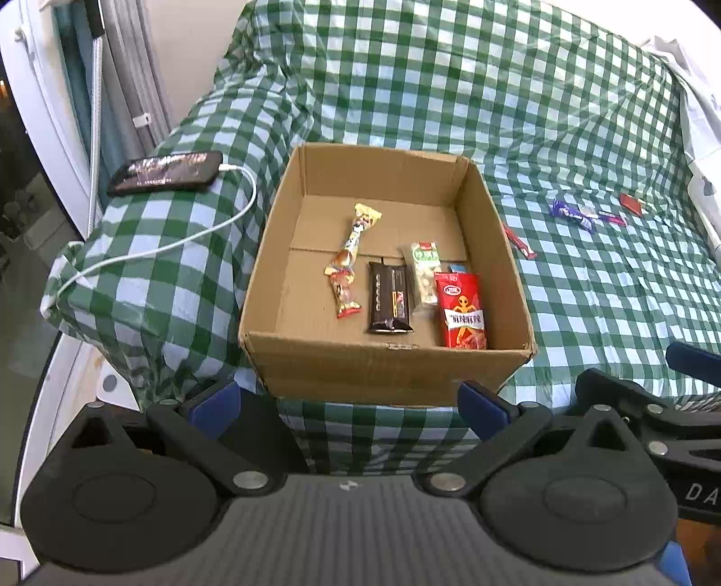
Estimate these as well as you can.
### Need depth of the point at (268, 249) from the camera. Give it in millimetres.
360 mm

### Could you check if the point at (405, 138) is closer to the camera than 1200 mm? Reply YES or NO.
YES

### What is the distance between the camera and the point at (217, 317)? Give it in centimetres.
35.3 cm

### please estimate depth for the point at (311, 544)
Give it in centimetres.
4.3 cm

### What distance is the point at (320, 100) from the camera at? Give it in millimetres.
645 mm

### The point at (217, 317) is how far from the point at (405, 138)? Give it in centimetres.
58.2 cm

